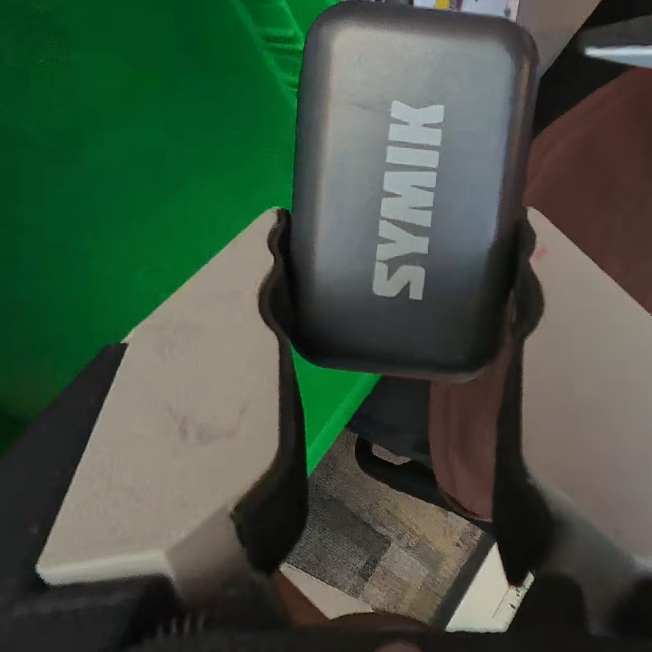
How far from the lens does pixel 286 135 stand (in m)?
0.313

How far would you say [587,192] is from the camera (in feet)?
1.140

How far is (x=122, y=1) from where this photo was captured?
0.829 feet

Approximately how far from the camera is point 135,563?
6.9 centimetres

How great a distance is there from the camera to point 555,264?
0.104m

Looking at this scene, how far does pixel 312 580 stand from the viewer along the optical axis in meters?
1.792

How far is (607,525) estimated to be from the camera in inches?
2.55

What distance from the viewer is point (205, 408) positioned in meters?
0.085

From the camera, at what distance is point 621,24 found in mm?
157
